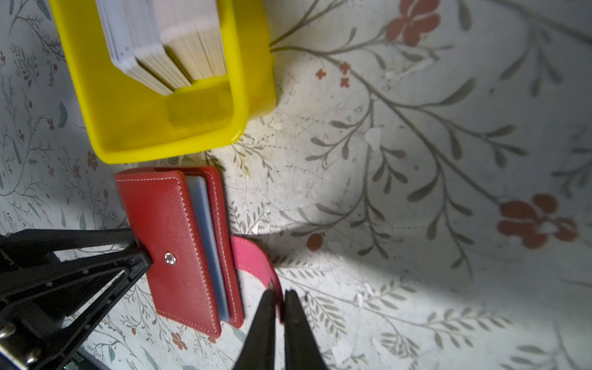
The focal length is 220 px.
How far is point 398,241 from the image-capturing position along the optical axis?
0.098 metres

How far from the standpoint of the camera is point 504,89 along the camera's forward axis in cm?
7.3

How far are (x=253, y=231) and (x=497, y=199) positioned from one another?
108 mm

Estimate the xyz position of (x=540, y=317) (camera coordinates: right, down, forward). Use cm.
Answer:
(8.7, 4.4, 8.6)

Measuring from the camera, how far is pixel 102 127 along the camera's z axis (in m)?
0.102

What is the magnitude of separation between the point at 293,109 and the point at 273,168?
0.029 meters

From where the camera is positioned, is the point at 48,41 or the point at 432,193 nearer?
the point at 432,193

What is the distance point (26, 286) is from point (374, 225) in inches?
6.90

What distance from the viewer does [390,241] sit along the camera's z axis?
0.327 feet

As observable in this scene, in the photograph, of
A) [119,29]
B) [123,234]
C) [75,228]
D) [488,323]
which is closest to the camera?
[119,29]

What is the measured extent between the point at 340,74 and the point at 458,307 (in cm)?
10.1

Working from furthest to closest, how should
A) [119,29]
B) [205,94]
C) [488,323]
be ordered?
[205,94] > [488,323] > [119,29]

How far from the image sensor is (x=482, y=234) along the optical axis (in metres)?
0.086

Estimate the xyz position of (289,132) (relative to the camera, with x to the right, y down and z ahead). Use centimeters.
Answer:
(-0.4, -2.3, 10.4)

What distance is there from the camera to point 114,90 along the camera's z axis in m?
0.106

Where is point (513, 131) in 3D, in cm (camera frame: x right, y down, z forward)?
(7.0, -1.6, 7.5)

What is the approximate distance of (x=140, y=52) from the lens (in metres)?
0.070

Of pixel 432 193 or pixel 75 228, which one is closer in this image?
pixel 432 193

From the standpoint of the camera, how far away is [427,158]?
0.086 metres

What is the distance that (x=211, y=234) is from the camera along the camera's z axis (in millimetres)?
127

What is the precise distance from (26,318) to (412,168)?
0.204 metres

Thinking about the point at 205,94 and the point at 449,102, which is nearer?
the point at 449,102

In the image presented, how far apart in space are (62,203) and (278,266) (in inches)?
10.57
